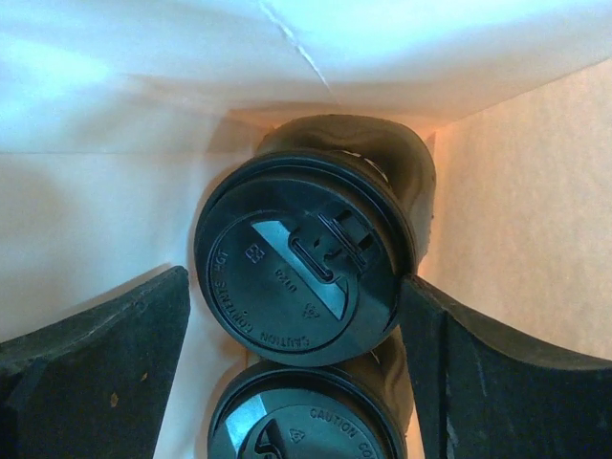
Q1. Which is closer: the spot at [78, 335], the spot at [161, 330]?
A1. The spot at [78, 335].

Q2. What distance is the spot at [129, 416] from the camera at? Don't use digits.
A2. Ten centimetres.

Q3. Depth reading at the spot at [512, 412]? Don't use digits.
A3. Six centimetres.

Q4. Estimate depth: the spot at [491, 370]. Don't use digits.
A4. Seven centimetres.

